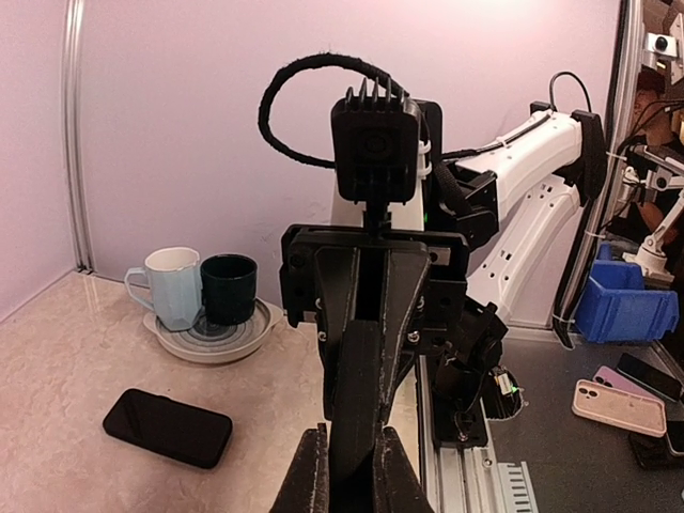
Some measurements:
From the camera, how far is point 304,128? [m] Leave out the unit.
0.584
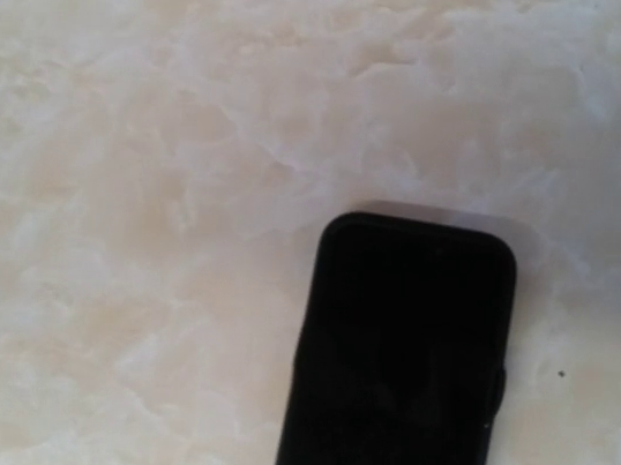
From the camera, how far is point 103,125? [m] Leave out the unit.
0.262
